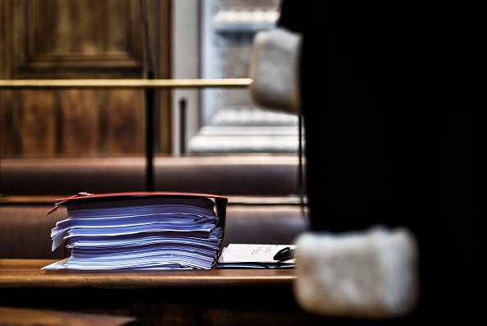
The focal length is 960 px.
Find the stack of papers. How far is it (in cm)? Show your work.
Pixel: (139, 231)
Edge pixels: (51, 233), (223, 228)
Apparent size = sqrt((223 - 51)**2 + (233 - 228)**2) = 172 px
Real size ~ 29.2 cm
Depth = focal length * real size / apparent size = 960 * 29.2 / 172 = 163.0 cm
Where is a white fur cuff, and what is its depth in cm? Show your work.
Pixel: (357, 273)
Edge pixels: (297, 274), (416, 273)
Apparent size = sqrt((416 - 297)**2 + (274 - 273)**2) = 119 px
Real size ~ 15.9 cm
Depth = focal length * real size / apparent size = 960 * 15.9 / 119 = 128.3 cm
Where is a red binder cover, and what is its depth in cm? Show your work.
Pixel: (147, 195)
Edge pixels: (56, 199), (225, 209)
Apparent size = sqrt((225 - 56)**2 + (209 - 199)**2) = 169 px
Real size ~ 28.7 cm
Depth = focal length * real size / apparent size = 960 * 28.7 / 169 = 163.0 cm
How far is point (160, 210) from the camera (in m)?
1.63
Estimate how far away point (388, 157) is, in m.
1.28
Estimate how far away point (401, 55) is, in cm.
129.7
